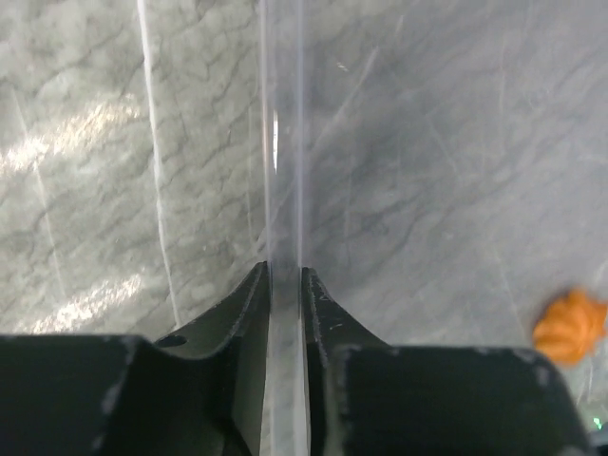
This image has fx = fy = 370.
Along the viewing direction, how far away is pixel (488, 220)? 17.4 cm
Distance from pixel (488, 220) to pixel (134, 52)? 16.3 cm
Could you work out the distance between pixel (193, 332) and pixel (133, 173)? 8.0 cm
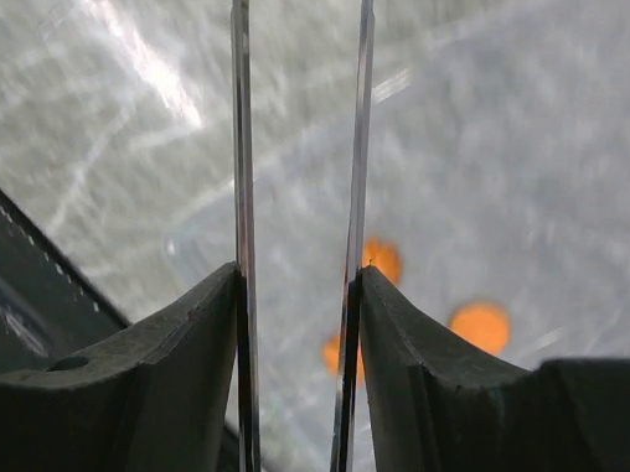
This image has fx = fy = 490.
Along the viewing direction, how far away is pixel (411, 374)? 7.1 cm
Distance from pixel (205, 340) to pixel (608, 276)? 34.4 cm
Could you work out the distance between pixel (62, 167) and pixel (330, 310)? 22.9 cm
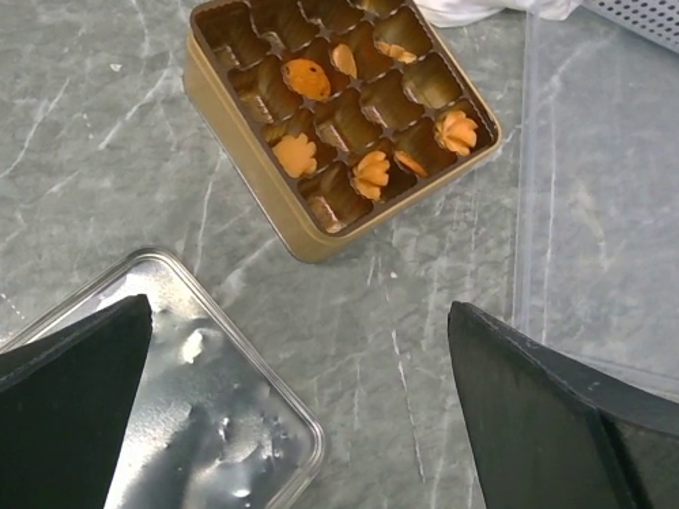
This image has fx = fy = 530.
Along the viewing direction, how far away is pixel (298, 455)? 35.0 cm
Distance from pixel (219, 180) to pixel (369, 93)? 13.0 cm
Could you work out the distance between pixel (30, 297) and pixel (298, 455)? 19.7 cm
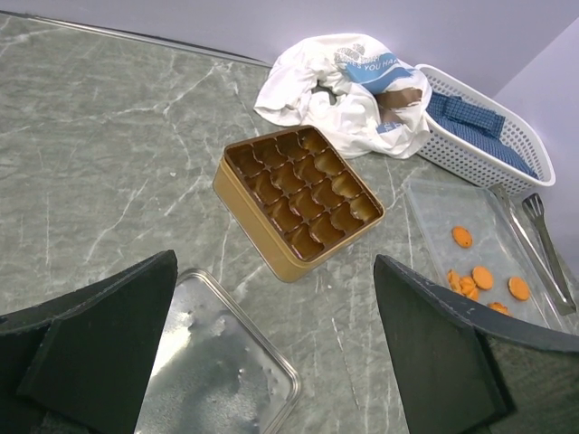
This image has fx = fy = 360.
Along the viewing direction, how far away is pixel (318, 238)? 46.3 cm
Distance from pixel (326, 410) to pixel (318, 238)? 20.0 cm
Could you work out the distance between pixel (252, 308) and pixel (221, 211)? 13.7 cm
